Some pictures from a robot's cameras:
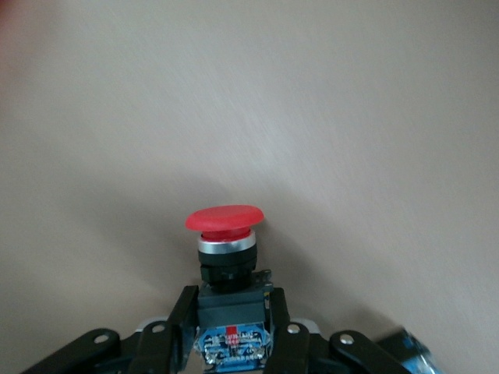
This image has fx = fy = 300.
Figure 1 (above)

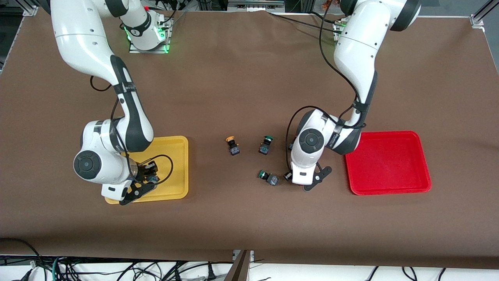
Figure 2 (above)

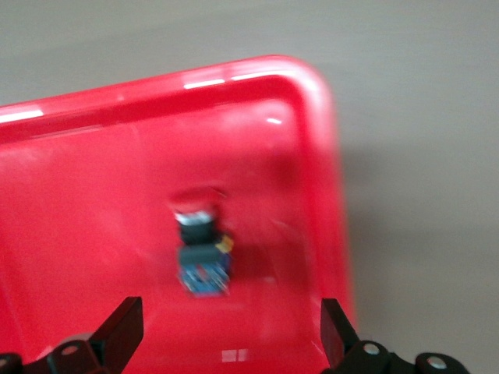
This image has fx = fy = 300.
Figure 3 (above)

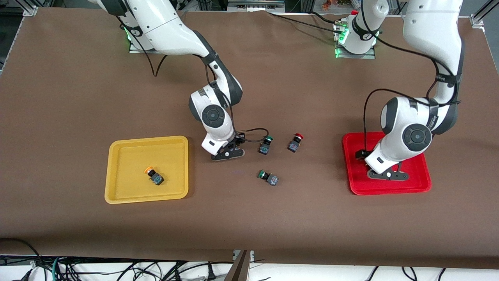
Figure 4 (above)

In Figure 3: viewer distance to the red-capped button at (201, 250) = 22.2 cm.
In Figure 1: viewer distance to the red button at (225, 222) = 14.5 cm.
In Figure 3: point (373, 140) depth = 22.2 cm.
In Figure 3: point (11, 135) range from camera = 23.7 cm.
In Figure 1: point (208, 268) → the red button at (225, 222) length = 2.5 cm.
